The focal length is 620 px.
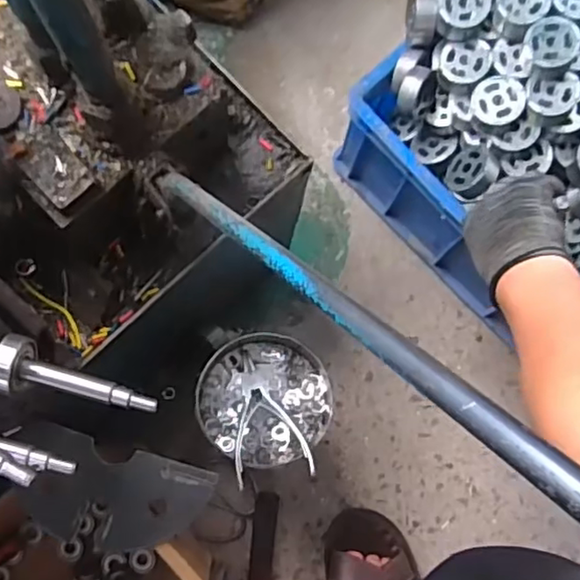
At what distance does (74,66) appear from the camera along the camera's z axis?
0.396 m

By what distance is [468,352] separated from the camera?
813 mm

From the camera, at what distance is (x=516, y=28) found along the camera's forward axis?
0.706m

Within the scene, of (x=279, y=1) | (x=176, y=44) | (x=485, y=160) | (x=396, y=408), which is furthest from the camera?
(x=279, y=1)

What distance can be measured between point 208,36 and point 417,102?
1.100ft

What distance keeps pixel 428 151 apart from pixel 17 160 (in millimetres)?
484

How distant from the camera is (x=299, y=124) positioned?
88.4 centimetres

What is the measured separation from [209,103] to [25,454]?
0.300m

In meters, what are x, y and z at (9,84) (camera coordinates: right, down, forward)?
(-0.198, -0.138, 0.460)

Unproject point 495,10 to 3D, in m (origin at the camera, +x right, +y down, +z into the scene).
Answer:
(0.208, -0.274, 0.709)

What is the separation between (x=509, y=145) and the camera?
0.711 m

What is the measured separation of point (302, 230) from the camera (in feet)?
2.695

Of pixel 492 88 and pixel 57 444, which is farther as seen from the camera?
pixel 492 88

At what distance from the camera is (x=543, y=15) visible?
69.3 cm

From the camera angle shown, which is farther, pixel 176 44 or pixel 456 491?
pixel 456 491

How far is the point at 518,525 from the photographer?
76.1cm

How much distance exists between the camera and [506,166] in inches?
28.11

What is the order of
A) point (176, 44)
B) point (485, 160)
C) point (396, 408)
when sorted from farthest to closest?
1. point (396, 408)
2. point (485, 160)
3. point (176, 44)

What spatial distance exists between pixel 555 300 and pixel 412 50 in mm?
370

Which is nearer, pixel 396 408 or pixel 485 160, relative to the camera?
pixel 485 160

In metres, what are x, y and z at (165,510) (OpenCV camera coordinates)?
(-0.114, 0.202, 0.530)

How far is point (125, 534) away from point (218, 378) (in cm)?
17.2

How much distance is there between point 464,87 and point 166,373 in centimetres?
45.7
